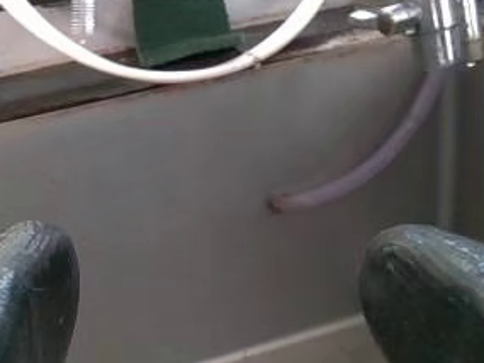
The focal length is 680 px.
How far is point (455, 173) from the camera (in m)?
0.472
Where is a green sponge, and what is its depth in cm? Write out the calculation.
Position in the image: (179, 24)
Edges: (136, 31), (224, 10)
Span in pixels = √((224 - 136)² + (31 - 10)²) = 90 px
Real span ≈ 6.0 cm
Distance from the camera = focal length × real span / span in pixels = 680 × 6.0 / 90 = 45.3 cm
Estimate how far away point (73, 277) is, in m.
0.101
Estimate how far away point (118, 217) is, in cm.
42.9
